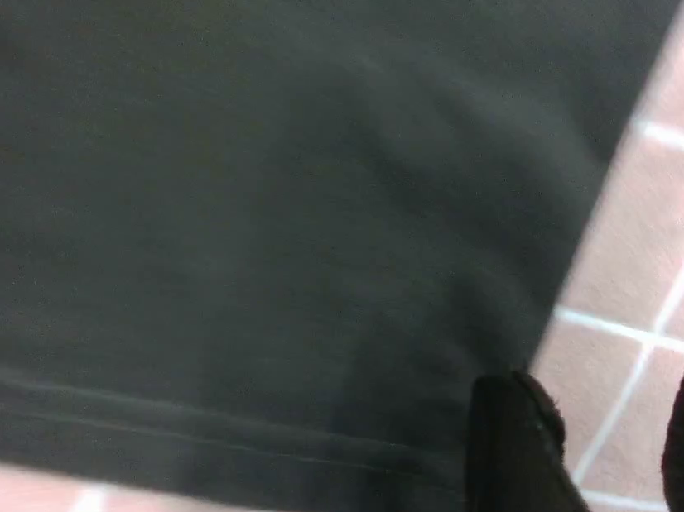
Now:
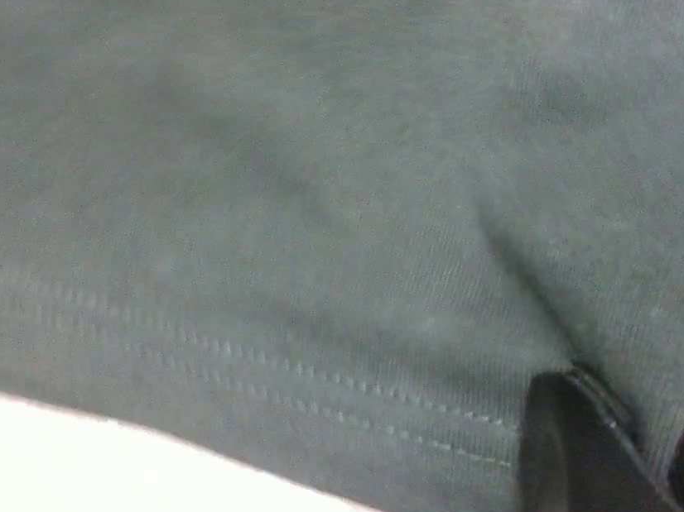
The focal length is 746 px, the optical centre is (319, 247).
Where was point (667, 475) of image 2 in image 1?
on the gripper
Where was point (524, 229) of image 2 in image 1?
[360, 286]
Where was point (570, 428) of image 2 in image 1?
on the gripper
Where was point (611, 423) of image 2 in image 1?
on the gripper
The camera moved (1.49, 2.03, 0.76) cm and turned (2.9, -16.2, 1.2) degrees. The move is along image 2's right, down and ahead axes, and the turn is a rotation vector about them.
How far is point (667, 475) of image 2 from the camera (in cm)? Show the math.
Match in image 1: it moves with the camera, so can't triangulate
Estimated depth ≈ 9.7 cm
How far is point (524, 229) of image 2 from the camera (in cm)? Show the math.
Match in image 1: (360, 286)
Lens distortion: small
Without the rotation = (360, 286) rotated by (-2.9, 16.2, -1.2) degrees = (583, 324)
Parallax in y = 324 - 229 = 95 px
Pixels from centre = 324 - 247 = 77 px
Depth = (focal length × move down - pixels from centre × move ahead) / parallax = (746 × 2.03 - 77 × 0.76) / 95 = (1514.38 - 58.52) / 95 = 1455.86 / 95 = 15.3 cm
